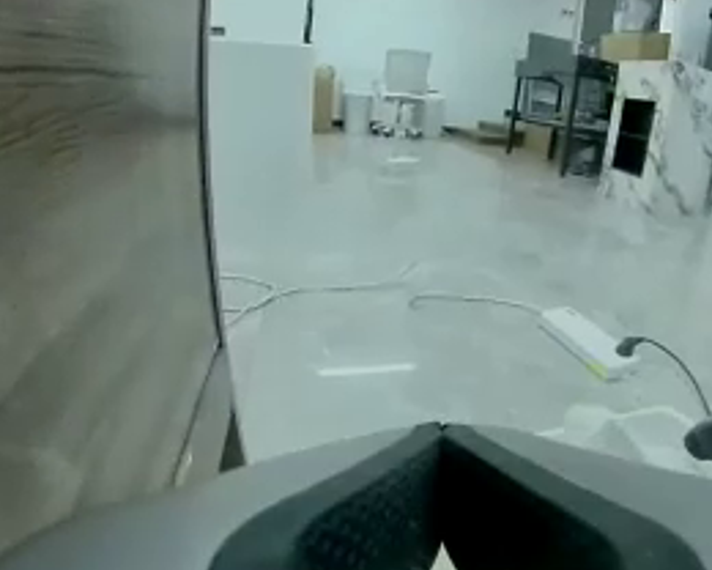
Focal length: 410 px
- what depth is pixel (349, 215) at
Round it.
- 1.5 m.
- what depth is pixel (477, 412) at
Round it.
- 0.6 m.
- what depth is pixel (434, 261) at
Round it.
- 1.2 m.
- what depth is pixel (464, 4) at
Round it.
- 4.0 m.
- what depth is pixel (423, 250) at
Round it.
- 1.2 m.
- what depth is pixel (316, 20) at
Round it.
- 4.2 m.
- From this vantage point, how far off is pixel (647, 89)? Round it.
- 1.8 m.
